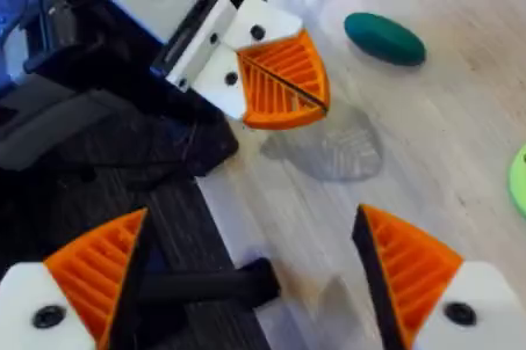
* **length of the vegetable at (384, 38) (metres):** 0.093
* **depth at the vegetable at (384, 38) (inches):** 16.4
